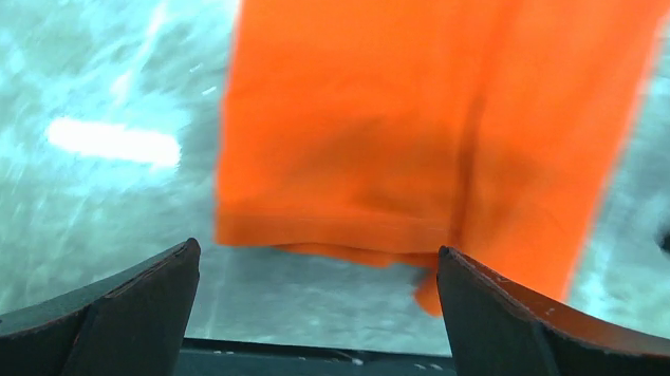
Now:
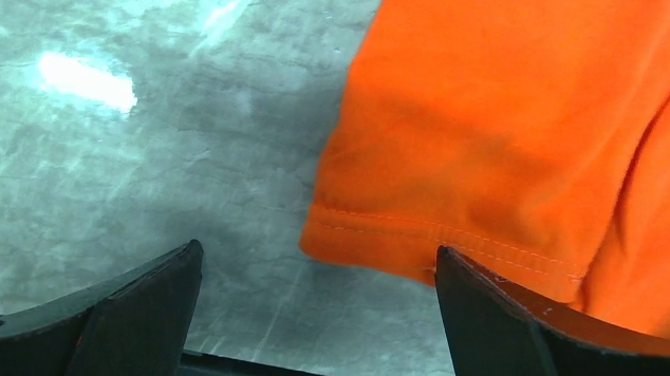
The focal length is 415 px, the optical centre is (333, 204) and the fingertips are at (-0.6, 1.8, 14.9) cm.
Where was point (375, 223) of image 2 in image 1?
[272, 213]
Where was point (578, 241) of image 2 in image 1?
[434, 202]
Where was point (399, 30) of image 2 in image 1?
[252, 68]
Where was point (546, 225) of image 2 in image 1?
[406, 194]
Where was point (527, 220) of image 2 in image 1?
[390, 193]
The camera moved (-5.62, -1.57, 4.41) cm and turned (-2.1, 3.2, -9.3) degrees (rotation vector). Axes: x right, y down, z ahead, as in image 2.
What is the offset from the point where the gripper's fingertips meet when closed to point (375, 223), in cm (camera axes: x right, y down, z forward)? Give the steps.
In image 1: (272, 213)
Lens distortion: small
With the camera's turn undone = (272, 213) rotated by (2.1, -3.2, 9.3) degrees = (249, 186)
Shift in x = 249 - 375 = -126 px
Pixels from centre = 249 - 333 = -84 px
Depth = (focal length * move right - pixels from centre * move ahead) / shift = (415 * (-5.62) - (-84) * 4.41) / (-126) = (-2332.3 - (-370.44)) / (-126) = -1961.86 / (-126) = 15.6 cm
Right of the camera = (x - centre x) * depth / focal length = (375 - 333) * 15.6 / 415 = 1.6 cm
Down from the camera = (y - centre y) * depth / focal length = (223 - 204) * 15.6 / 415 = 0.7 cm
Offset = (right, down, depth) - fingertips = (1.6, 0.7, 15.6) - (-0.6, 1.8, 14.9) = (2.2, -1.1, 0.7) cm
Between the fingers? maybe
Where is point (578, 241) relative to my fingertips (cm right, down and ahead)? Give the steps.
In image 1: (434, 202)
Lens distortion: small
With the camera's turn undone = (434, 202) rotated by (2.1, -3.2, 9.3) degrees = (410, 201)
Shift in x = 410 - 578 = -168 px
Pixels from centre = 410 - 333 = 77 px
Depth = (focal length * move right - pixels from centre * move ahead) / shift = (415 * (-5.62) - 77 * 4.41) / (-168) = (-2332.3 - 339.57) / (-168) = -2671.87 / (-168) = 15.9 cm
Right of the camera = (x - centre x) * depth / focal length = (578 - 333) * 15.9 / 415 = 9.4 cm
Down from the camera = (y - centre y) * depth / focal length = (241 - 204) * 15.9 / 415 = 1.4 cm
Offset = (right, down, depth) - fingertips = (9.4, 1.4, 15.9) - (-0.6, 1.8, 14.9) = (10.0, -0.4, 1.0) cm
Between the fingers? no
